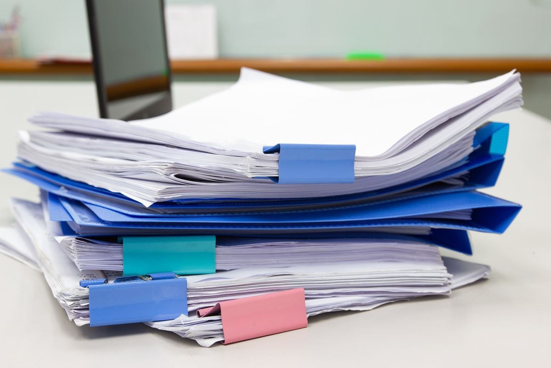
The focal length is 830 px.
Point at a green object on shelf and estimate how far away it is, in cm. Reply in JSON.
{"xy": [364, 55], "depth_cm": 201.9}
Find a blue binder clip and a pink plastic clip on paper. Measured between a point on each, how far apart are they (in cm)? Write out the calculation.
Blue binder clip: at (137, 299), depth ≈ 42.2 cm
Pink plastic clip on paper: at (260, 315), depth ≈ 43.2 cm
Difference across the image ≈ 6.3 cm
Depth difference = 43.2 - 42.2 = 1.0 cm
Straight-line distance = sqrt(difference across the image^2 + depth difference^2) = sqrt(6.3^2 + 1.0^2) = 6.4 cm
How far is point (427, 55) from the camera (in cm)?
207.3
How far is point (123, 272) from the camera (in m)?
0.44
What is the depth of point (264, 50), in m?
2.04
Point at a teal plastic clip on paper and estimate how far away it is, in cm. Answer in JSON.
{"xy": [168, 255], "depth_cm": 44.1}
